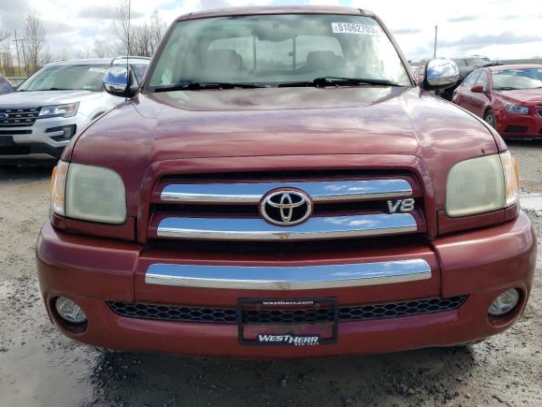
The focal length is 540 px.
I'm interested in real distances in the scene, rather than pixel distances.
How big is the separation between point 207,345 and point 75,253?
0.60 m

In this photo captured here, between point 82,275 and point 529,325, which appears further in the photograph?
point 529,325

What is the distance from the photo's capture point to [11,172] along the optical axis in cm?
812

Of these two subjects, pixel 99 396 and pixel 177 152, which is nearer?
pixel 177 152

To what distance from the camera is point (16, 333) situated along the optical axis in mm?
3031

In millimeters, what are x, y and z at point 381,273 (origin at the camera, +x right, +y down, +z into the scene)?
(383, 243, 1866)

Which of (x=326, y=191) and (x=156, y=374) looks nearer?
(x=326, y=191)

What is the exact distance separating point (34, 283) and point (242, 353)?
2.41 metres

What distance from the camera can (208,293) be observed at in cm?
187

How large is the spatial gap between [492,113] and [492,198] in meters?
8.39

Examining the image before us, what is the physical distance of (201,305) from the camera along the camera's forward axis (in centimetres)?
189

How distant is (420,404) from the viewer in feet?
7.49

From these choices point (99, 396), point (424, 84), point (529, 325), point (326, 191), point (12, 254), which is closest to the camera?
point (326, 191)

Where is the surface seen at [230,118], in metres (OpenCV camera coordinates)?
(-0.17, -0.36, 2.30)

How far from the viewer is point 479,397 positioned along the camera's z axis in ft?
7.63

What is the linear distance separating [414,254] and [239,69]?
1764 mm

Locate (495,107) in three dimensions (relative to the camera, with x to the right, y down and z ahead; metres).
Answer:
(4.04, -1.73, 9.68)

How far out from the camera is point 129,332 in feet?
6.52

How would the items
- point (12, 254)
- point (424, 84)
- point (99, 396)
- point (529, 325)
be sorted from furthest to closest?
point (12, 254) > point (424, 84) > point (529, 325) > point (99, 396)

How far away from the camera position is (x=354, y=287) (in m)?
1.85

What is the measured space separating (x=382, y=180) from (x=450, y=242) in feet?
1.14

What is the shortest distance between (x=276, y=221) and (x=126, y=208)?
22.3 inches

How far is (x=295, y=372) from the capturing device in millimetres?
2553
